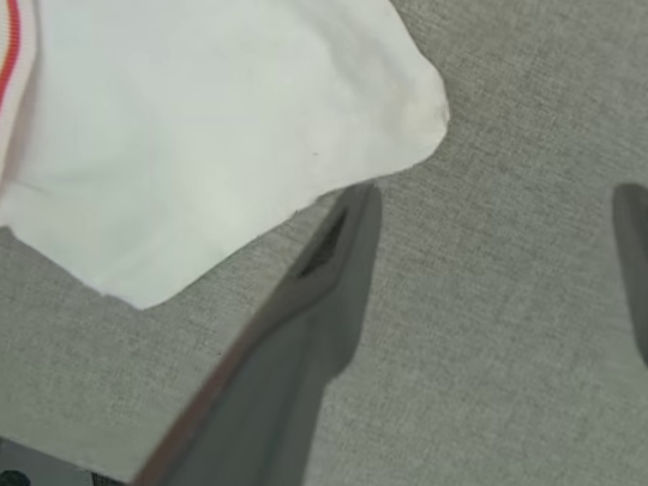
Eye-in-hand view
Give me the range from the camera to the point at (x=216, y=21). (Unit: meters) Maybe 0.17 m.
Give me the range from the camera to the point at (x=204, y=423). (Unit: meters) Maybe 0.07 m.
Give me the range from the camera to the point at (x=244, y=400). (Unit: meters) Maybe 0.08 m.
